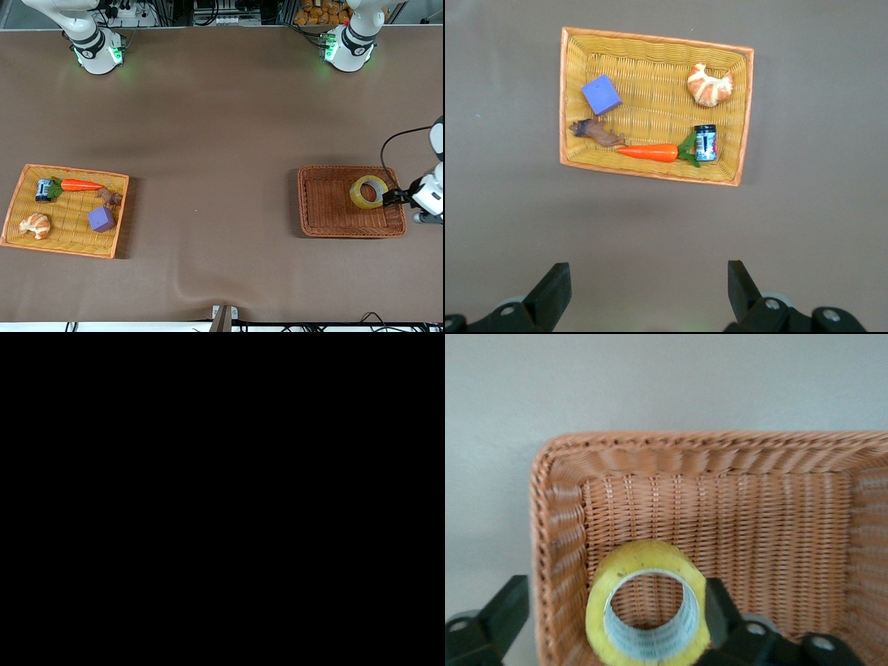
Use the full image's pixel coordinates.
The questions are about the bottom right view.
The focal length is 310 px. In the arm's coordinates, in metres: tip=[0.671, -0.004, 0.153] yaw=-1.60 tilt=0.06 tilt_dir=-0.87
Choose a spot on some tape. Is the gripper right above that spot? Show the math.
Tape: pixel (646, 564)
Spot straight below the gripper: (619, 549)
Offset right in the image ≈ 0.020 m
Offset up in the image ≈ -0.006 m
Image right, in the arm's axes = (cos(yaw), sin(yaw)) = (cos(-1.60), sin(-1.60)) = (-0.029, -1.000)
Image up, in the arm's axes = (-sin(yaw), cos(yaw)) = (1.000, -0.029)
Move = offset right × image right + offset up × image up = 0.020 × (-0.029, -1.000) + (-0.006) × (1.000, -0.029) = (-0.007, -0.020) m
New position = tip + move = (0.671, -0.004) + (-0.007, -0.020) = (0.664, -0.024) m
Length of the move = √((-0.007)² + (-0.020)²) = 0.021 m
Lined up (within 0.02 m)? 0.021 ≥ 0.02, so no
